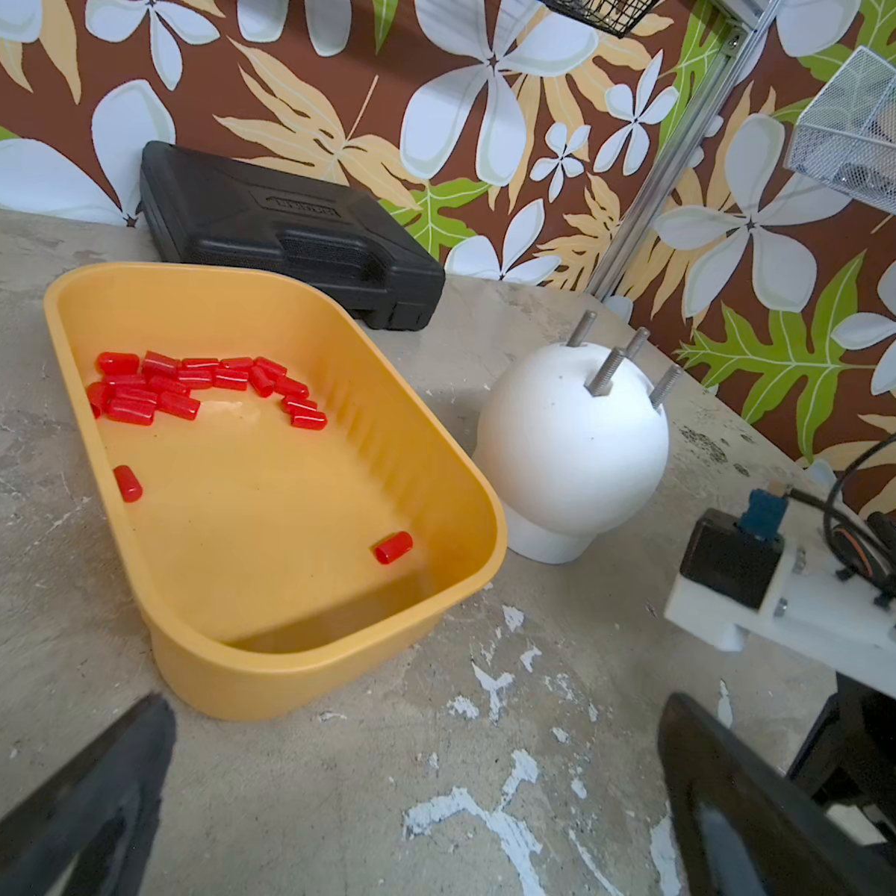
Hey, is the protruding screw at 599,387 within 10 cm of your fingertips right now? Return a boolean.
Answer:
false
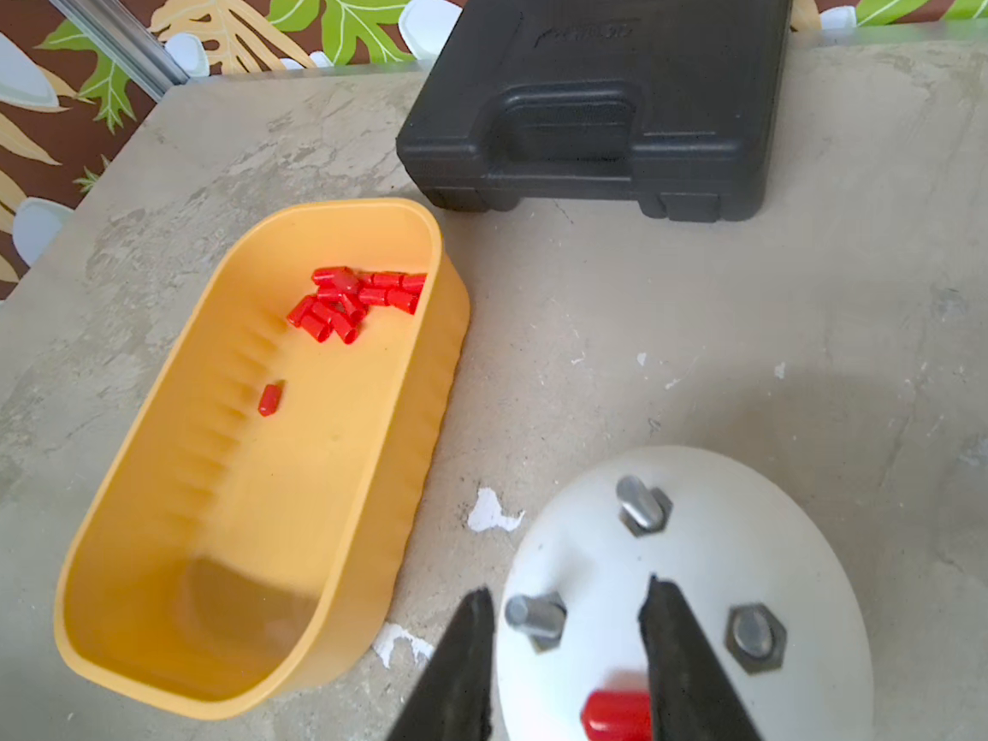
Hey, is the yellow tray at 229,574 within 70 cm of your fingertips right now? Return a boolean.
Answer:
true
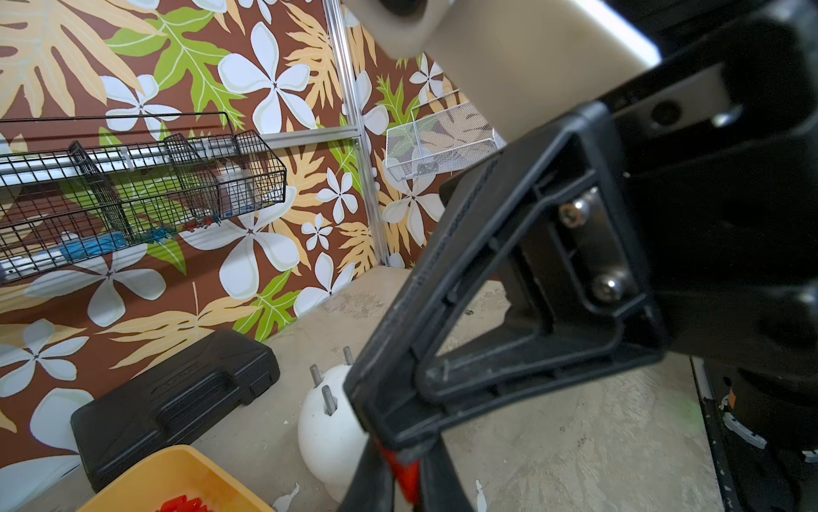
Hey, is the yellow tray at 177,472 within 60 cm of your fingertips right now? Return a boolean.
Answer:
true
